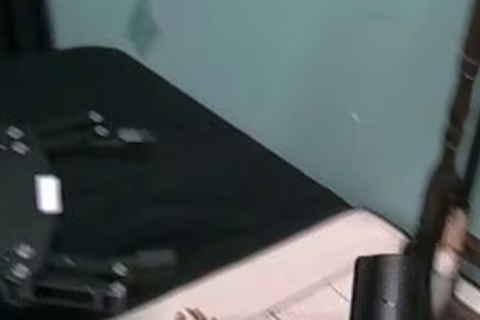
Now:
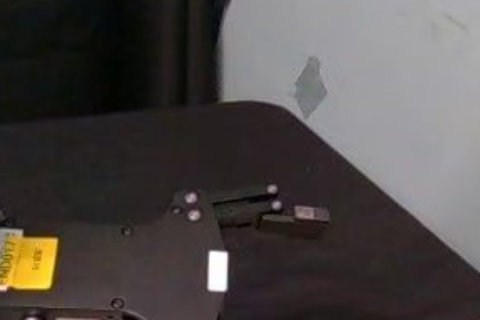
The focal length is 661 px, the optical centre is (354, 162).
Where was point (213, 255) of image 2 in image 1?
[41, 180]
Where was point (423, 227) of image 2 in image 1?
[264, 147]
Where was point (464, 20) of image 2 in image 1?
out of view
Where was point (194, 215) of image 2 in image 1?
[22, 148]
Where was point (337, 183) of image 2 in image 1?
[178, 116]
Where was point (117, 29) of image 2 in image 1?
out of view
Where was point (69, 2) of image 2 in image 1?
out of view
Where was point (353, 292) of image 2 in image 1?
[200, 212]
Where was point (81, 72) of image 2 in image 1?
out of view
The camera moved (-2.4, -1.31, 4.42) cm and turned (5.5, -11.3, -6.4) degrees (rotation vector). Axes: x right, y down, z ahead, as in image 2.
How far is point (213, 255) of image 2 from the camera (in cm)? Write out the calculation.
Same point in image 1: (41, 180)
Lens distortion: small
With the camera's turn undone = (41, 180) rotated by (-5.5, 11.3, 6.4) degrees = (184, 215)
Parallax in y = 215 − 255 = -40 px
Pixels from centre = 215 − 162 = 53 px
Depth = (focal length × move down − pixels from centre × move ahead) / parallax = (661 × (-1.31) − 53 × 4.42) / (-40) = (-865.91 − 234.26) / (-40) = -1100.17 / (-40) = 27.5 cm
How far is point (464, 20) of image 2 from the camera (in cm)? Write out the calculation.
Same point in image 1: out of view, so can't triangulate
Depth ≈ 51.9 cm
